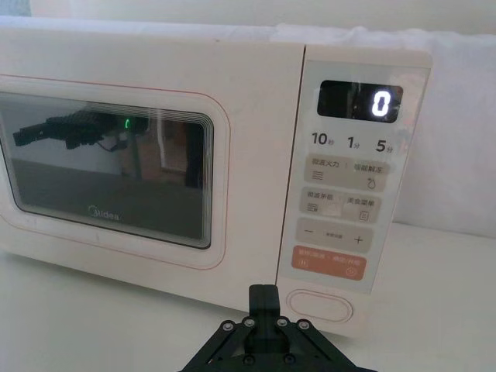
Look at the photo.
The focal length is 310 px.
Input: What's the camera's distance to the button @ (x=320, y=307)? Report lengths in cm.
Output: 27.2cm
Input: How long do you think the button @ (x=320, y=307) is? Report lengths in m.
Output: 0.059m
